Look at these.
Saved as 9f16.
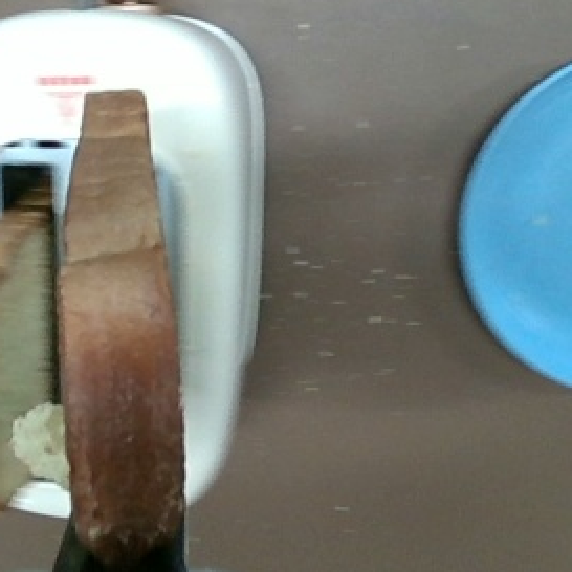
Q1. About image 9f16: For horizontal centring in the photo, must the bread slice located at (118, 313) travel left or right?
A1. Right

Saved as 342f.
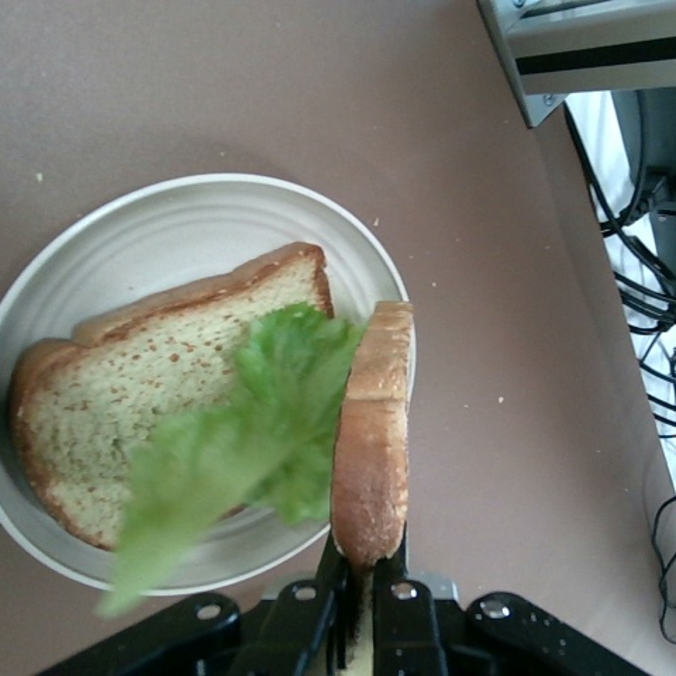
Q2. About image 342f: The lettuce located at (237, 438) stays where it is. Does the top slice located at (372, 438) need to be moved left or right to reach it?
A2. Left

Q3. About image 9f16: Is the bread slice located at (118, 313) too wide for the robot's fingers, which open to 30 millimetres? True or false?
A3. False

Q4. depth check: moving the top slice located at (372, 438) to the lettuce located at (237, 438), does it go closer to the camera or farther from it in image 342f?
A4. Farther

